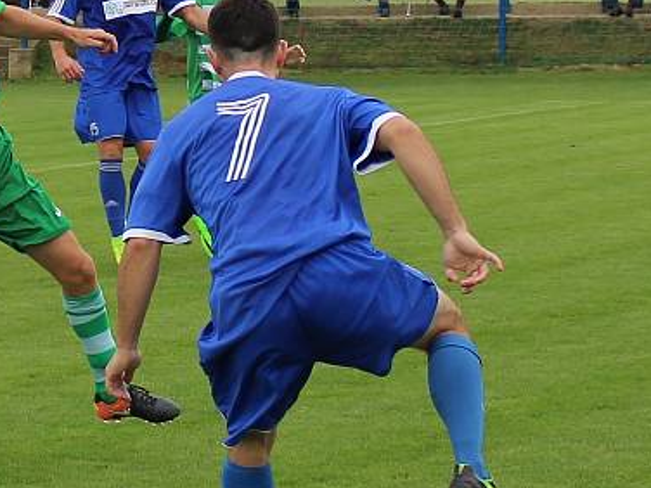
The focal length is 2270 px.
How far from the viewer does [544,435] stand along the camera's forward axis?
880cm

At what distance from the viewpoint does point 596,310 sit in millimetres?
11673

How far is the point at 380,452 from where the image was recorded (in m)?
8.52

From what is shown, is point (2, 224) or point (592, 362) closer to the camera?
point (2, 224)

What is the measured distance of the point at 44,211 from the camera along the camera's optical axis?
866cm

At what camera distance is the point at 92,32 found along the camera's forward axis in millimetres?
9216

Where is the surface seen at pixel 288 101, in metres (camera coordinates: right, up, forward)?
(-0.10, 0.38, 6.07)

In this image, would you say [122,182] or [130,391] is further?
[122,182]

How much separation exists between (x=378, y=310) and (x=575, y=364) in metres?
4.30

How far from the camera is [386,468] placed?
8.27 m

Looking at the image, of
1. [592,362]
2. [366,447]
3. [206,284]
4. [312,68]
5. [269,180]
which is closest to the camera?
[269,180]

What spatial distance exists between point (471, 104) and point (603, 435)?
16.3m

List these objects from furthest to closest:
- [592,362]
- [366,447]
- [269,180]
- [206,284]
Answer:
[206,284] → [592,362] → [366,447] → [269,180]

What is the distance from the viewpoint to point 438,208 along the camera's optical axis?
5.88m

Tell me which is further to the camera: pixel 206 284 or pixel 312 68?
pixel 312 68

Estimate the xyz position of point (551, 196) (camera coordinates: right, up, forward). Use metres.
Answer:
(1.65, 0.35, 16.52)

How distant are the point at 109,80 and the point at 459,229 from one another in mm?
8483

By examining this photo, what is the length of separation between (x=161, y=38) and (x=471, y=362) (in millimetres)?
8531

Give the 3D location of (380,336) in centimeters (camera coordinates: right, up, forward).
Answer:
(15, -25, 610)

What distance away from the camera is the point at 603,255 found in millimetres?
13606

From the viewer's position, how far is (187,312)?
12.0 meters

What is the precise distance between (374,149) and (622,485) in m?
2.42

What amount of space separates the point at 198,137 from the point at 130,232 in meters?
0.32
